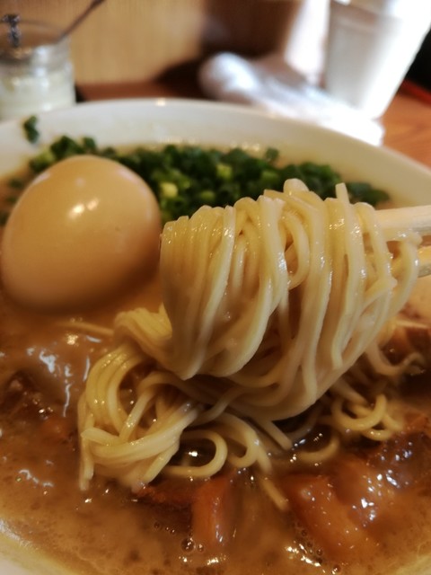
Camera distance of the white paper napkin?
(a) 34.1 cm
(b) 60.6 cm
b

